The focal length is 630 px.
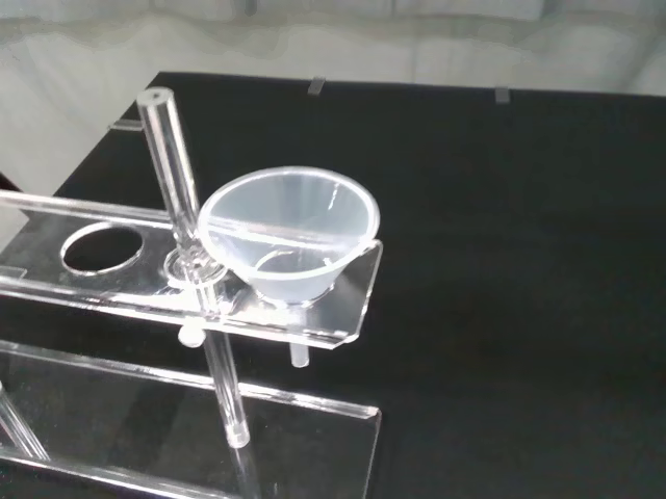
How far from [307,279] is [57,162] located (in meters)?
1.35

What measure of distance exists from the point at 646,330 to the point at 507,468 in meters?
0.20

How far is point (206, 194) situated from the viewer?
2.381ft

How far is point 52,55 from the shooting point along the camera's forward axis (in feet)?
4.28

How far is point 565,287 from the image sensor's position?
0.59m

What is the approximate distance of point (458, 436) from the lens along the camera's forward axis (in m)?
0.48

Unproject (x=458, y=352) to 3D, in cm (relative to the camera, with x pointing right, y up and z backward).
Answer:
(10.4, -8.7, -53.8)

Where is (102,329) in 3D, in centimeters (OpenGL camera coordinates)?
(-20.8, -7.0, -57.0)

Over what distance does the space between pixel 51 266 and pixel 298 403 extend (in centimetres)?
22.1

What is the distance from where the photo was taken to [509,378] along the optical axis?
0.52 m

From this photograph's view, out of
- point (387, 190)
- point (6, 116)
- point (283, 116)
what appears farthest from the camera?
point (6, 116)

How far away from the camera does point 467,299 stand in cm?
58.5

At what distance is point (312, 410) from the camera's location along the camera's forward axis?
19.54 inches

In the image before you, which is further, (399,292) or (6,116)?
(6,116)

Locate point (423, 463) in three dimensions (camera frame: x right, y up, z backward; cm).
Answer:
(6.3, -15.4, -46.2)

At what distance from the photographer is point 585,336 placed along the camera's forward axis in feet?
1.80

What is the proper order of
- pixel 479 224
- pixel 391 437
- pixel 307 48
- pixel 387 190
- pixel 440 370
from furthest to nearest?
pixel 307 48 → pixel 387 190 → pixel 479 224 → pixel 440 370 → pixel 391 437

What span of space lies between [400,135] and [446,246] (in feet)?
0.73

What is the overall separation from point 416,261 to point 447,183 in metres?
0.14

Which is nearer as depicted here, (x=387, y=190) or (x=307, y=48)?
(x=387, y=190)

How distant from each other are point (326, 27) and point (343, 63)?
0.08 metres

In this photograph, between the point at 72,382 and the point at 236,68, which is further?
the point at 236,68

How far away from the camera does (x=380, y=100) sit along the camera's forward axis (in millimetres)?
884
